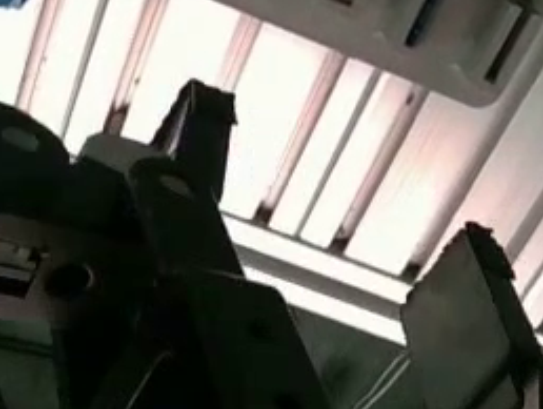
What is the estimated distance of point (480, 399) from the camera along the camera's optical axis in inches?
4.84

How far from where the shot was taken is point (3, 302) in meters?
0.099

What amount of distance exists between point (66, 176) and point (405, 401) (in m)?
1.507

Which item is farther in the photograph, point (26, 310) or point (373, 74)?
point (373, 74)

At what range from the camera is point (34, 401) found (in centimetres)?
153.1

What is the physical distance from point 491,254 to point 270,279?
0.915ft

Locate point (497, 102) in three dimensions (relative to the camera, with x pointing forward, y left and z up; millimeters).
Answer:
(374, -101, 45)

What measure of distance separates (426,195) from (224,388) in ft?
1.076

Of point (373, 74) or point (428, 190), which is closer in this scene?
point (373, 74)

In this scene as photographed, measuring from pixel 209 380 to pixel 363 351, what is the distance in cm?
143.9

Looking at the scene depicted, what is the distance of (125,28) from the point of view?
362mm

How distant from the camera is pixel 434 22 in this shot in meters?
0.350

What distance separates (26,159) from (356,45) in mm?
269

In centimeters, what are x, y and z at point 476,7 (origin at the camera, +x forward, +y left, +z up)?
(34.6, -8.4, 8.1)

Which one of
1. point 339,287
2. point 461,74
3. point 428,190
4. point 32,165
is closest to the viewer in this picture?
point 32,165

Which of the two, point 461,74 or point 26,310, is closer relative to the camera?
point 26,310

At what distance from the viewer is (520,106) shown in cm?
37.5

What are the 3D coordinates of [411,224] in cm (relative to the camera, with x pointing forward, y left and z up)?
(40.3, -6.8, -1.0)

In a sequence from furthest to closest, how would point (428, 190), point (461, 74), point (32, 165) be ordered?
1. point (428, 190)
2. point (461, 74)
3. point (32, 165)

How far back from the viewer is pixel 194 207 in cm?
11.0

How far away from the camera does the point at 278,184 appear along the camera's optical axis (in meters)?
0.398

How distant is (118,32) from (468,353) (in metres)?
0.270

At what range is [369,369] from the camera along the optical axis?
59.36 inches
